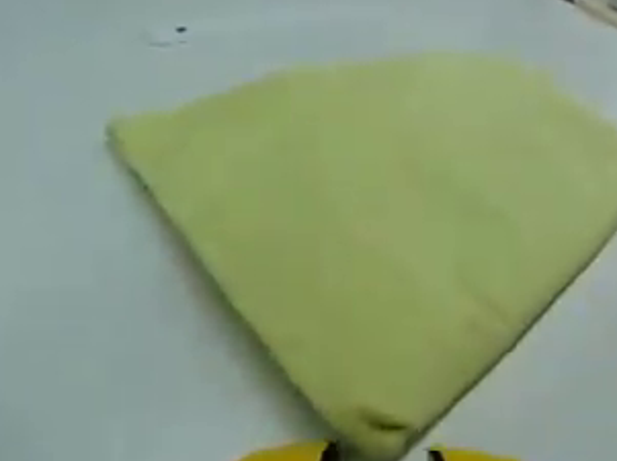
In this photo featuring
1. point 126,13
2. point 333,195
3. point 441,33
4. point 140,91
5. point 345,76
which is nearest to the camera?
point 333,195

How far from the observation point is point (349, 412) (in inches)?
5.07

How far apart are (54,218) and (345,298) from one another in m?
0.141

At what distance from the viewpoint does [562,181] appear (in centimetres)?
24.4

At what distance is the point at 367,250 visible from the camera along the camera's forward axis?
0.592 ft

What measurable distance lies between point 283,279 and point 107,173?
0.114 meters

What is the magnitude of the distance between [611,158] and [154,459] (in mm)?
354

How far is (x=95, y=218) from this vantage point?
18.5 centimetres

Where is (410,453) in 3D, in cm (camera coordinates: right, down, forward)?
(3.1, 7.3, 12.6)

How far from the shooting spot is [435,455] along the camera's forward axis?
9.4 centimetres

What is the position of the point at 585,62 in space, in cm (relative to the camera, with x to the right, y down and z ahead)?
(39.0, -25.6, 50.9)

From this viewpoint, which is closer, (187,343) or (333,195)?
(187,343)

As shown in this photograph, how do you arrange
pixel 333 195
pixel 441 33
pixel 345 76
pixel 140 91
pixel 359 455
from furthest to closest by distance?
pixel 441 33 > pixel 345 76 > pixel 140 91 > pixel 333 195 > pixel 359 455

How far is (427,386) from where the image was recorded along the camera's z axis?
138 mm

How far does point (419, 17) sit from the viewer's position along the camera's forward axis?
0.474 metres

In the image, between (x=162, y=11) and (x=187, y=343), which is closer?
(x=187, y=343)

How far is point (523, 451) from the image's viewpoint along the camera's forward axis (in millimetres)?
127

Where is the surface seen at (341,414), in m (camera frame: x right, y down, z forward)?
(0.009, 0.058, 0.128)

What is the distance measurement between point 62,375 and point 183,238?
75mm

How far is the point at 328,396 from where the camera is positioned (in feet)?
0.435

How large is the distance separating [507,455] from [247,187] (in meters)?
0.156

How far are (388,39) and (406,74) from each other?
9.2cm
